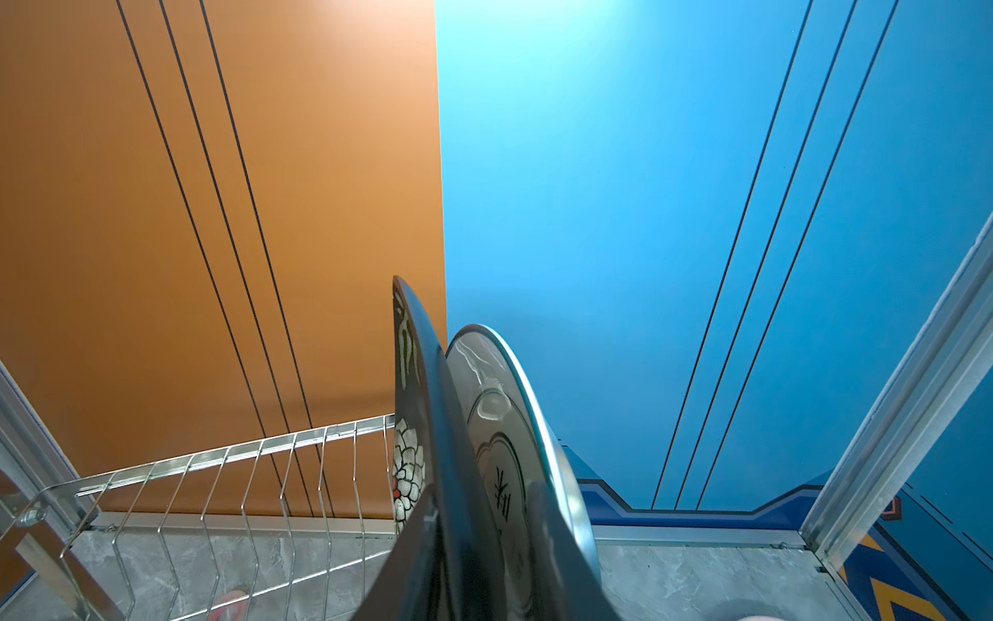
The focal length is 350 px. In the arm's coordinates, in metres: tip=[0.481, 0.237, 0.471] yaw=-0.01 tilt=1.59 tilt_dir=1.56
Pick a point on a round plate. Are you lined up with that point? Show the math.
Round plate: pixel (532, 449)
Where the gripper would land, going straight down: (480, 500)
Gap right in the picture ~ 0.018 m
Gap up in the picture ~ 0.020 m
Picture right, in the arm's axes = (cos(yaw), sin(yaw)) = (cos(-0.01), sin(-0.01)) = (1.000, -0.010)
Picture up, in the arm's axes = (-sin(yaw), cos(yaw)) = (0.010, 1.000)
Move = gap right * picture right + gap up * picture up = 0.018 * (1.000, -0.010) + 0.020 * (0.010, 1.000) = (0.018, 0.020) m
Target = tip + move = (0.481, 0.237) + (0.018, 0.020) = (0.499, 0.257) m
Length of the move = sqrt(0.018**2 + 0.020**2) = 0.027 m
Lined up (within 0.02 m)? 0.027 >= 0.02, so no
